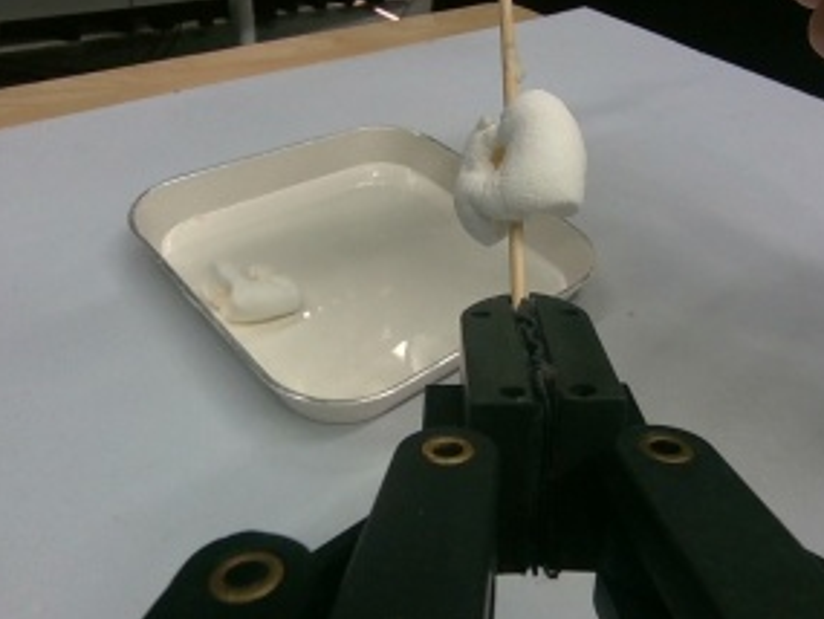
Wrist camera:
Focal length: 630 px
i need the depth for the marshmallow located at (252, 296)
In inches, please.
8.7 in

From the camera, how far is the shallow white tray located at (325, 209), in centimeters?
28.9 cm

